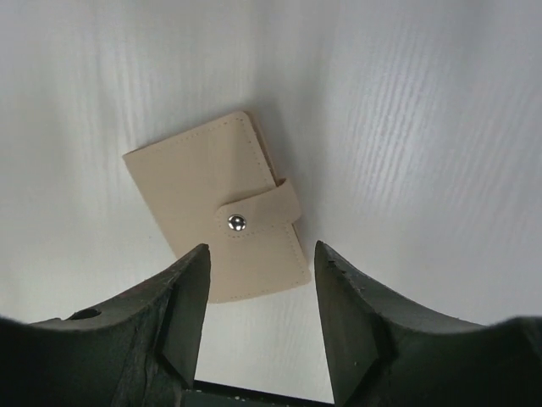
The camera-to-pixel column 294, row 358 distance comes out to 24.7 centimeters.
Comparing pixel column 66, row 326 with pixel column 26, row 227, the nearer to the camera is pixel column 66, row 326.
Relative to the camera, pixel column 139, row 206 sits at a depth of 20.4 centimeters.
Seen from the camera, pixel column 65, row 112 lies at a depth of 18.4 centimeters.
